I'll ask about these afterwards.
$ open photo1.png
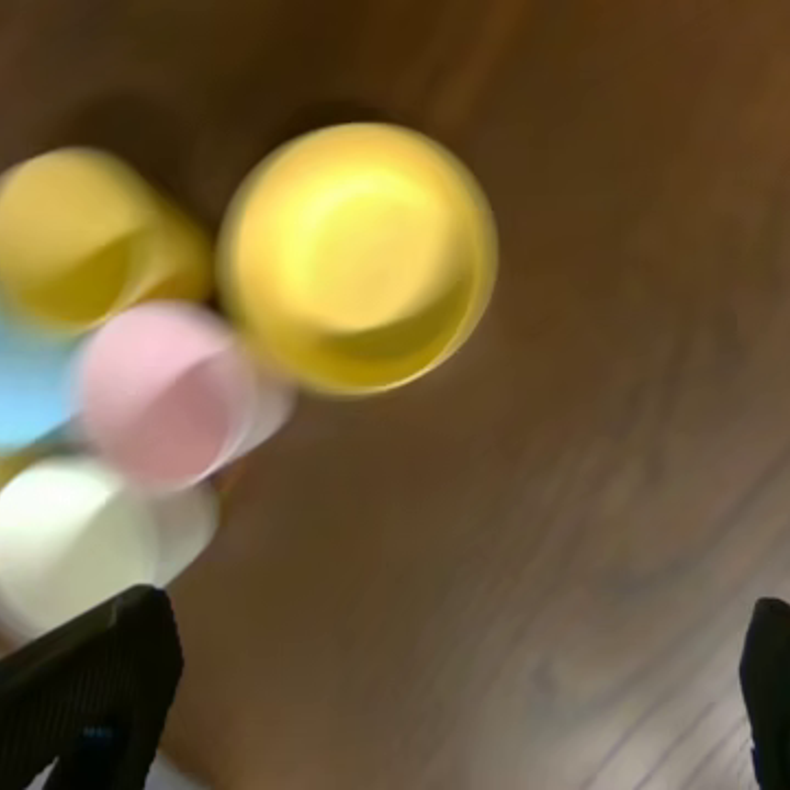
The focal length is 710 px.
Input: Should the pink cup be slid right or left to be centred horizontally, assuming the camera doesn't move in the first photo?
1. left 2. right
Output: 2
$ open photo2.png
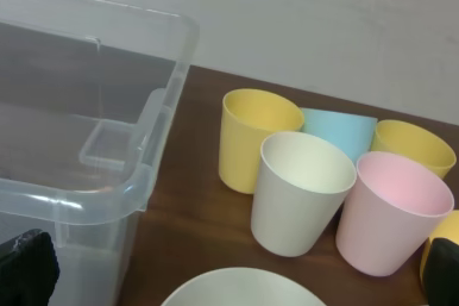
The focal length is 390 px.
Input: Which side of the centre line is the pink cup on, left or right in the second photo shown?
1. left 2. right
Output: 2
